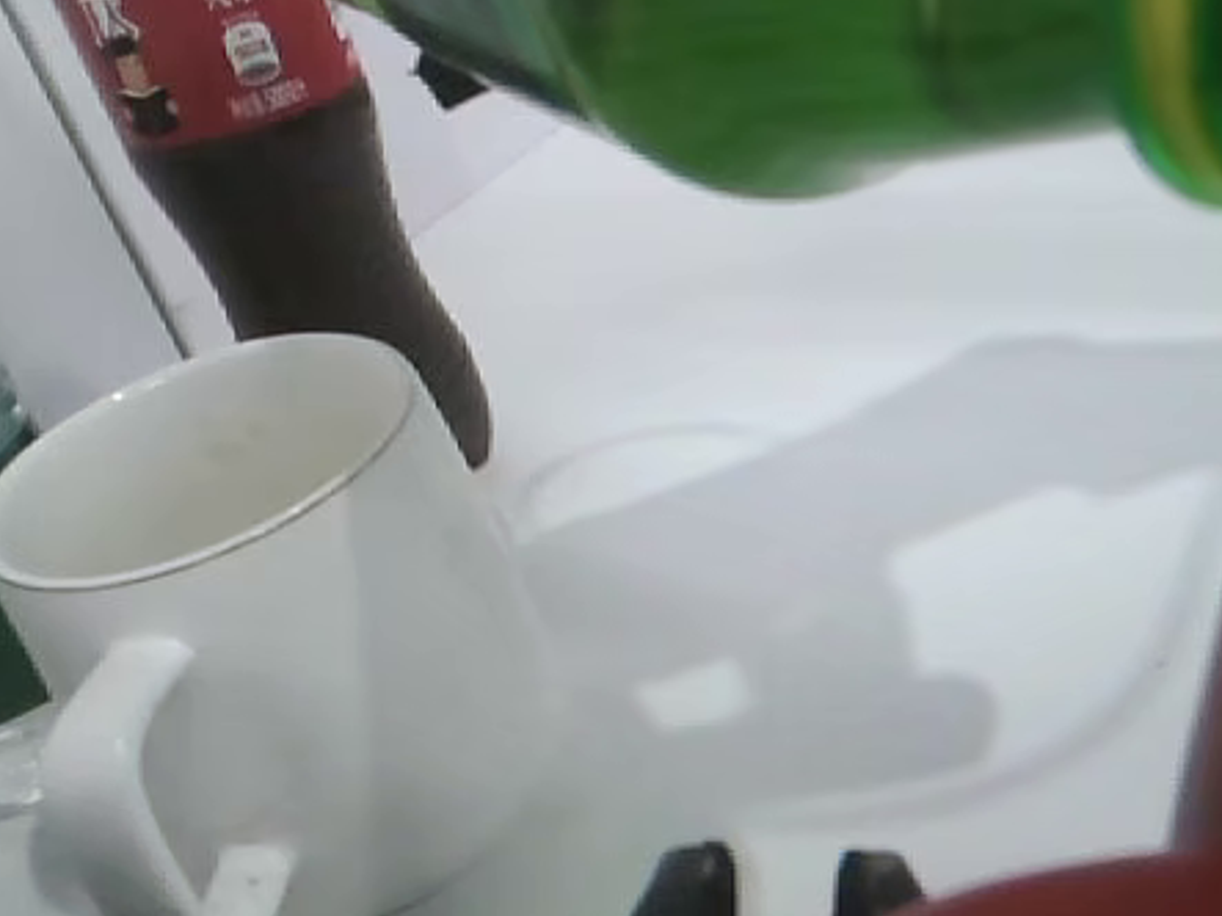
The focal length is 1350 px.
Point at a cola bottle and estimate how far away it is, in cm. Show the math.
Location: (233, 84)
Edge pixels: (193, 249), (383, 154)
Size in the image = √((383 - 193)² + (249 - 154)²) = 212 px
Real size ≈ 5.4 cm
Depth = focal length × real size / size in the image = 1350 × 5.4 / 212 = 34.4 cm
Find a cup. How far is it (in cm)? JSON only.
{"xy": [249, 561], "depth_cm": 22.5}
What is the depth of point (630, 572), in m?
0.344
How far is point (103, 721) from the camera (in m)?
0.210
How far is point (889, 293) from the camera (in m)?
0.440
